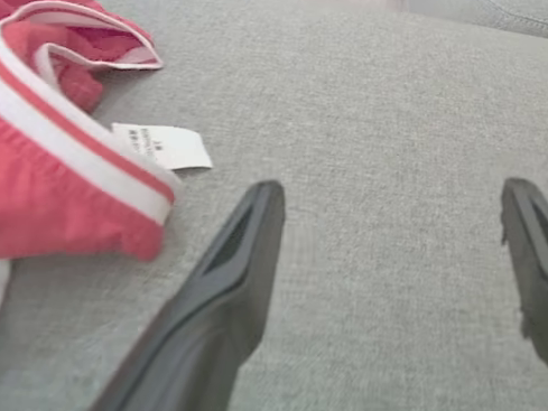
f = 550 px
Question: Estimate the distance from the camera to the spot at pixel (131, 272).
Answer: Approx. 19.1 centimetres.

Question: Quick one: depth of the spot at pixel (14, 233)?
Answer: Approx. 16.2 centimetres.

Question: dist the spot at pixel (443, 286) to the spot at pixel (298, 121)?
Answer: Approx. 10.7 centimetres.

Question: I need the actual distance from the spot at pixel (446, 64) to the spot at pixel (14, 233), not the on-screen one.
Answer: Approx. 24.6 centimetres.

